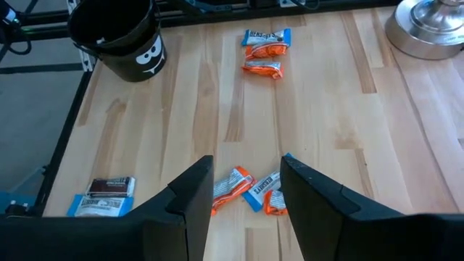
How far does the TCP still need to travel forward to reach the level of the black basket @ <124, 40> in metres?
0.292 m
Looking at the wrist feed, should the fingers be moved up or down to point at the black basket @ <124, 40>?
up
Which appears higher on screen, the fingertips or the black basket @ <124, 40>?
the black basket @ <124, 40>
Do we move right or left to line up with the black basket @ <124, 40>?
left
